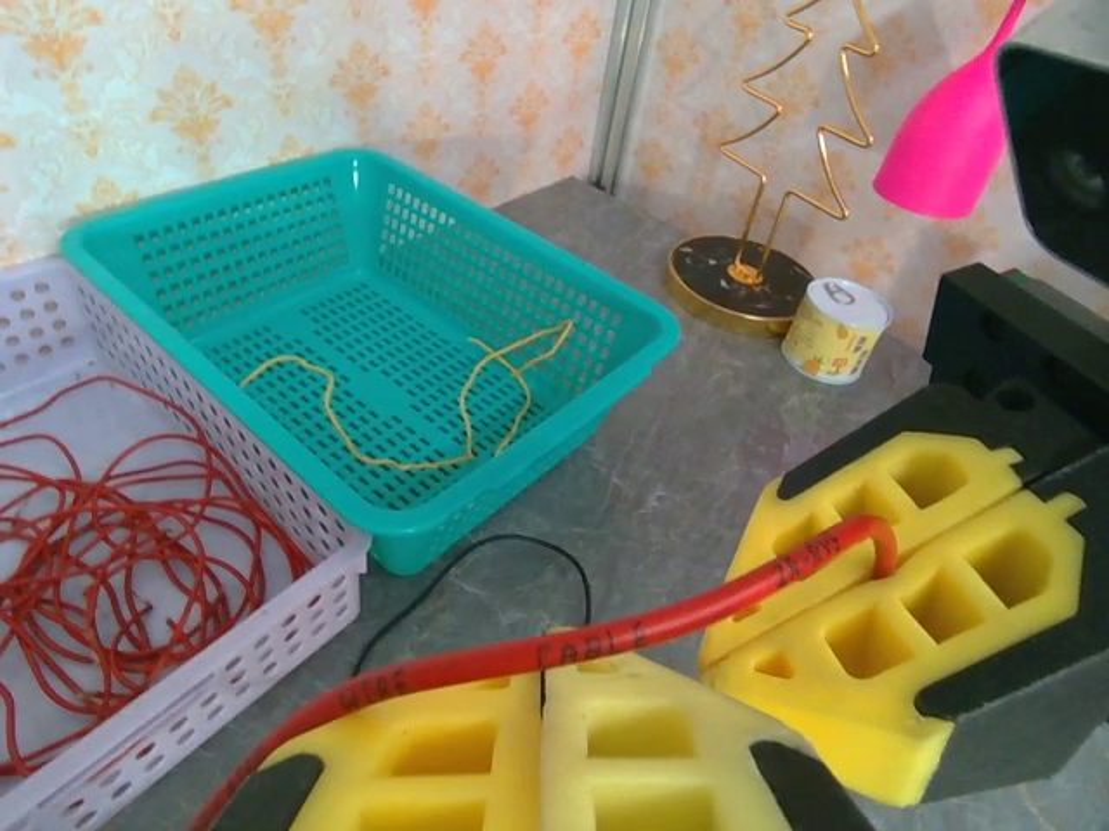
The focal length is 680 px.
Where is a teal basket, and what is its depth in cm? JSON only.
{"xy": [343, 260], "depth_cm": 61.5}
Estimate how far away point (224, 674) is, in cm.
30.4
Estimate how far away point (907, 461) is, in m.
0.120
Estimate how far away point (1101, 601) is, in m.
0.093
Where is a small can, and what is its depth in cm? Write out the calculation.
Pixel: (837, 328)
Edges: (813, 377), (859, 284)
Span in pixels = sqrt((859 - 813)**2 + (377 - 284)**2) = 104 px
True span ~ 9.4 cm
Depth = focal length * true span / span in pixels = 680 * 9.4 / 104 = 61.5 cm
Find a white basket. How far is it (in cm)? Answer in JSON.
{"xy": [63, 333], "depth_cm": 48.1}
